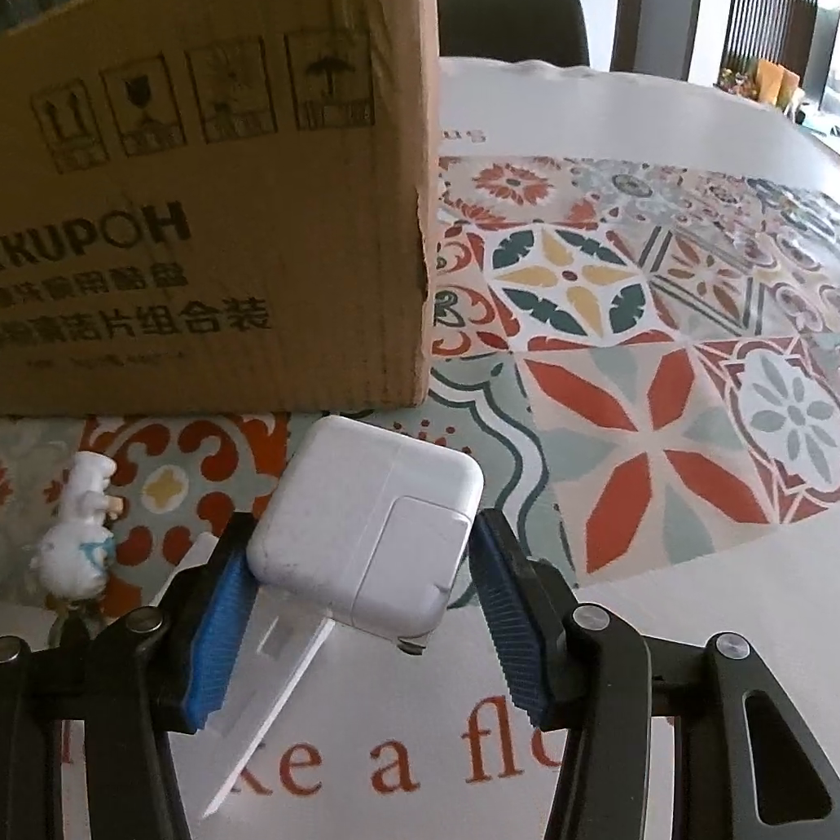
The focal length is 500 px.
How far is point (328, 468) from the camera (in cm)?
10.7
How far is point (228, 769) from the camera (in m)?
0.10
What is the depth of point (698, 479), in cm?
15.6
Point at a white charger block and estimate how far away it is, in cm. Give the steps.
Pixel: (369, 532)
Edges: (273, 496), (462, 559)
Size in pixels = sqrt((462 - 273)^2 + (559 - 496)^2) = 199 px
Real size ≈ 4.1 cm
Distance from the camera = focal length * real size / size in pixels = 500 * 4.1 / 199 = 10.3 cm
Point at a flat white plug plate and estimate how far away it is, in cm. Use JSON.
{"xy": [266, 681], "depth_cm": 11.5}
